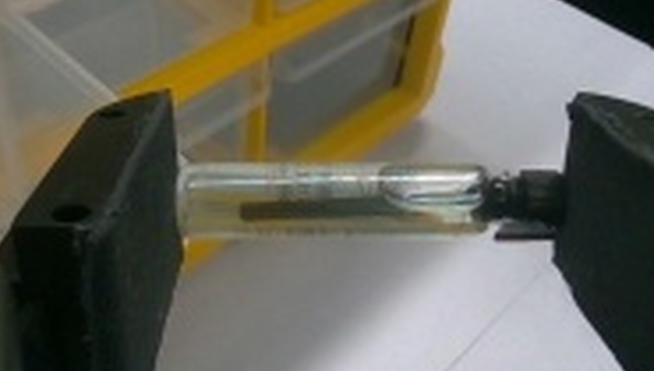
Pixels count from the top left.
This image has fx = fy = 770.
From the viewpoint, the point at x=422, y=97 is farther than the point at x=493, y=323 by approximately 3.1 inches.
Measured point to point, the point at x=238, y=150 and the point at x=411, y=26 are 5.1 inches apart.
Measured from the camera, the closer of the point at x=238, y=150 and the point at x=411, y=26 is the point at x=238, y=150.
Between the point at x=146, y=12 and the point at x=252, y=256, the greater distance from the camera belongs to the point at x=252, y=256.
The point at x=146, y=12 lies at a distance from the point at x=252, y=256 of about 6.0 inches.
Relative to the camera, the point at x=436, y=291 sits at a depth of 14.9 inches.
